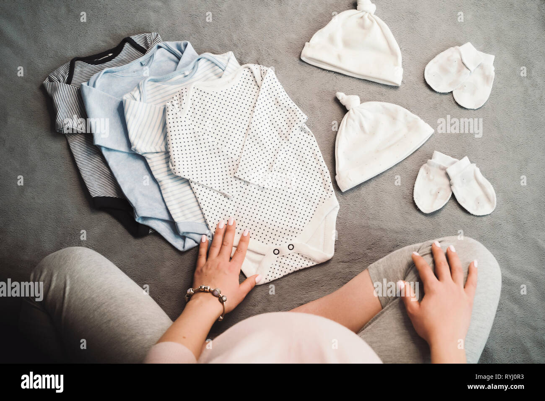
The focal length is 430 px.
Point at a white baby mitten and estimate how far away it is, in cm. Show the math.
Pixel: (433, 183)
Edges: (424, 212), (442, 153)
Span in pixels = sqrt((442 - 424)**2 + (212 - 153)**2) = 62 px
Actual span ~ 10.9 cm
Distance = focal length * actual span / span in pixels = 430 * 10.9 / 62 = 75.6 cm
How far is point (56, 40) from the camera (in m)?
0.807
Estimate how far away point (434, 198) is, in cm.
75.5
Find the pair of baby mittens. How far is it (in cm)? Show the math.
Pixel: (451, 182)
Edges: (416, 177), (495, 195)
Span in pixels = sqrt((495 - 416)**2 + (195 - 177)**2) = 81 px
Actual span ~ 14.2 cm
Distance = focal length * actual span / span in pixels = 430 * 14.2 / 81 = 75.4 cm
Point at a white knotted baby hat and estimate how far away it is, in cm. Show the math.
Pixel: (374, 139)
Edges: (335, 165), (412, 114)
Span in pixels = sqrt((412 - 335)**2 + (165 - 114)**2) = 92 px
Actual span ~ 16.6 cm
Distance = focal length * actual span / span in pixels = 430 * 16.6 / 92 = 77.6 cm
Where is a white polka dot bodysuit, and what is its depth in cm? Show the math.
Pixel: (255, 169)
Edges: (203, 82), (311, 264)
Span in pixels = sqrt((311 - 203)**2 + (264 - 82)**2) = 212 px
Actual span ~ 35.7 cm
Distance = focal length * actual span / span in pixels = 430 * 35.7 / 212 = 72.4 cm
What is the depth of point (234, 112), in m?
0.730
